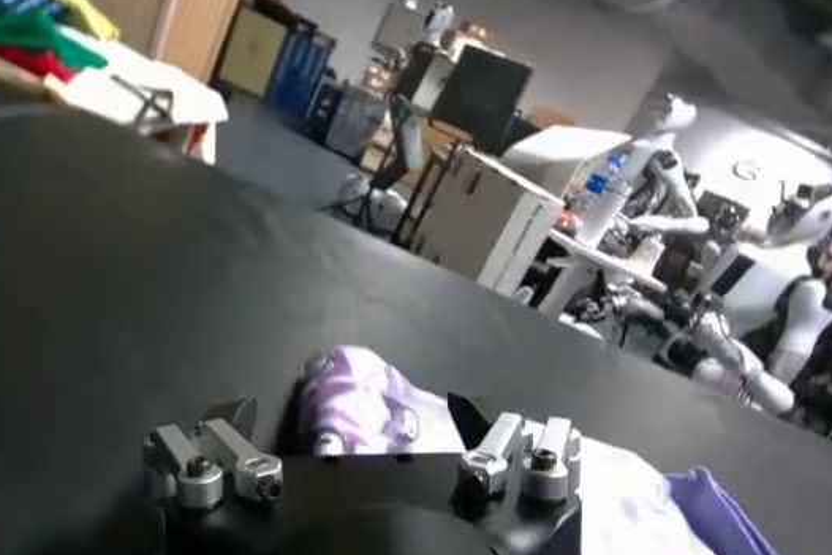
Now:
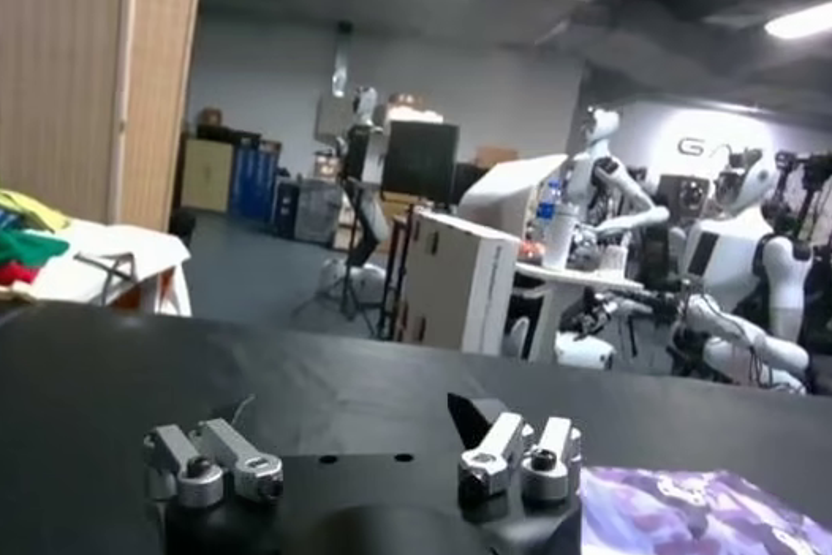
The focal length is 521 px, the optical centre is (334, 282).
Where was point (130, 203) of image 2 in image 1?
[173, 49]
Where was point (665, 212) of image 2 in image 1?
[705, 225]
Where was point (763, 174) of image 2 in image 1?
[825, 214]
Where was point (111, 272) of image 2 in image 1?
[148, 104]
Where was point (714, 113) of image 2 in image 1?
[784, 142]
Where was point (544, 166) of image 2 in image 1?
[602, 142]
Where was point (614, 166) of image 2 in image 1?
[673, 163]
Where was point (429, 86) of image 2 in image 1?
[506, 23]
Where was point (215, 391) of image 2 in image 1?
[242, 248]
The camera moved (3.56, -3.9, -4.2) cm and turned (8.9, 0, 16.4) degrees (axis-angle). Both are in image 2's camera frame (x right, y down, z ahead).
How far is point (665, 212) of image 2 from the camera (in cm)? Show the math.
In image 1: (705, 225)
Lens distortion: small
Without the rotation = (705, 225) rotated by (-8.9, 0, -16.4) degrees = (678, 205)
Shift in x = 678 − 665 = 13 px
Pixels from centre = 678 − 334 = 344 px
Depth = (focal length × move right − pixels from centre × move ahead) / shift = (521 × 3.56 − 344 × (-4.2)) / 13 = (1854.76 − (-1444.8)) / 13 = 3299.56 / 13 = 253.8 cm
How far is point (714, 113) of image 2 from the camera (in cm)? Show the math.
In image 1: (784, 142)
Lens distortion: small
Without the rotation = (784, 142) rotated by (-8.9, 0, -16.4) degrees = (719, 111)
Shift in x = 719 − 714 = 5 px, too small to triangulate
Depth by eye ≈ 615.7 cm
